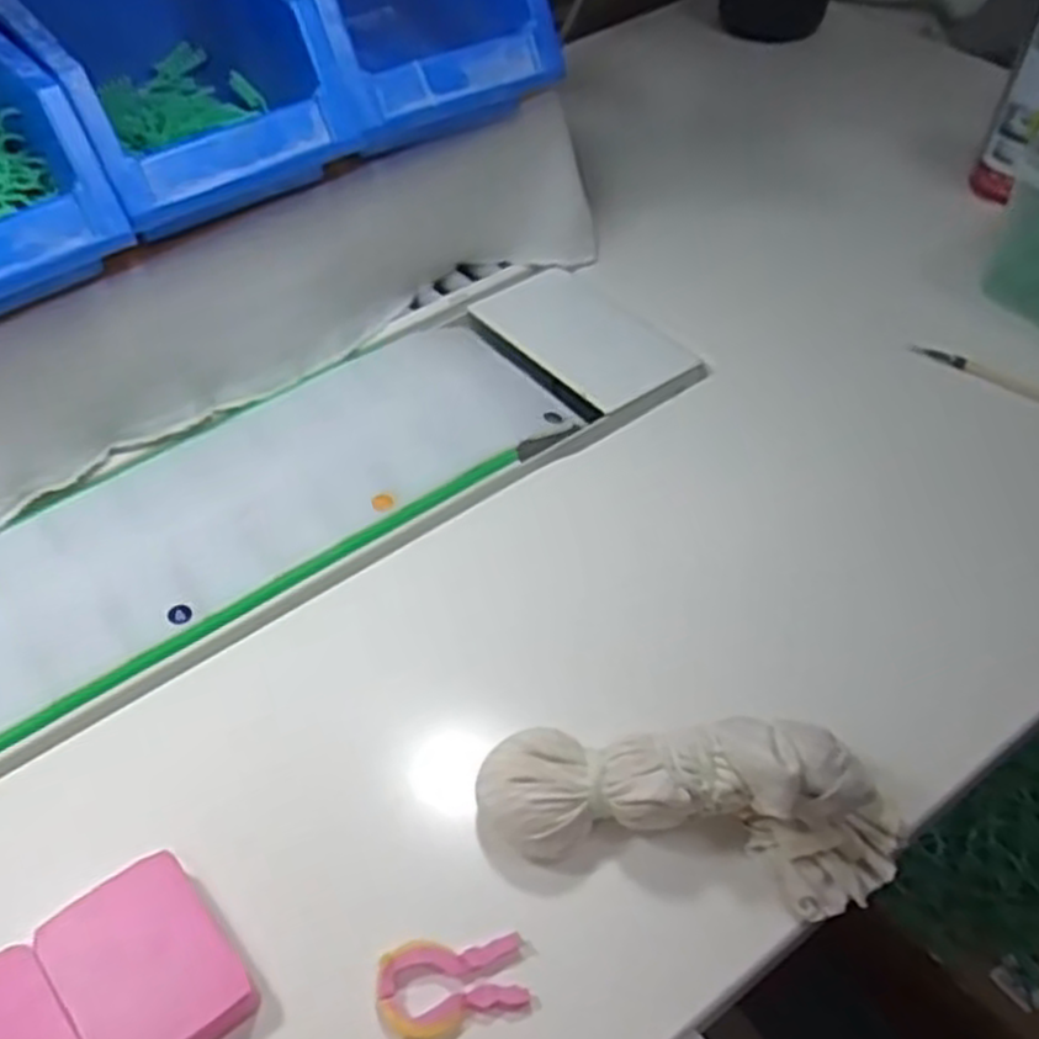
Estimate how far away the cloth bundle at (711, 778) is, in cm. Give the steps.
Endpoints: (482, 761), (898, 851)
Real size ≈ 16.6 cm
Size in pixels = √((898 - 482)² + (851 - 761)²) = 426 px
Focal length ≈ 990 px
Depth = focal length · real size / size in pixels = 990 · 16.6 / 426 = 38.6 cm
